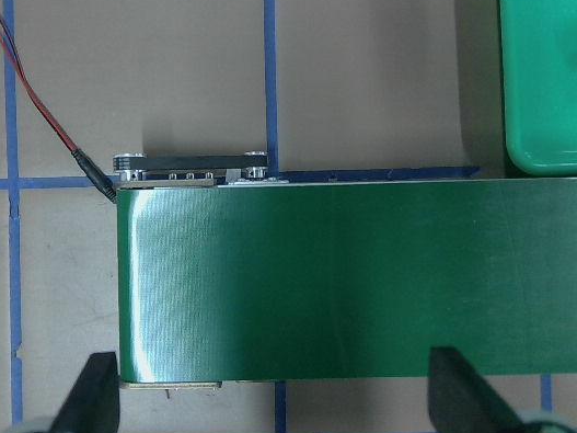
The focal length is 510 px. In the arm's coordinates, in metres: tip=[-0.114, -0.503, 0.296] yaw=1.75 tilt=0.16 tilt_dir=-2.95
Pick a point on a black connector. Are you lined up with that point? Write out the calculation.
Black connector: at (103, 184)
Spot straight below the gripper: (249, 268)
Gap right in the image ≈ -0.129 m
Gap up in the image ≈ 0.070 m
Image right, in the arm's axes = (cos(yaw), sin(yaw)) = (cos(1.75), sin(1.75)) = (-0.178, 0.984)
Image up, in the arm's axes = (-sin(yaw), cos(yaw)) = (-0.984, -0.178)
Move = gap right × image right + gap up × image up = -0.129 × (-0.178, 0.984) + 0.070 × (-0.984, -0.178) = (-0.046, -0.139) m
Goal = tip + move = (-0.114, -0.503) + (-0.046, -0.139) = (-0.160, -0.642) m
Distance to move = √((-0.046)² + (-0.139)²) = 0.146 m
Lined up (within 0.02 m)? 0.146 ≥ 0.02, so no
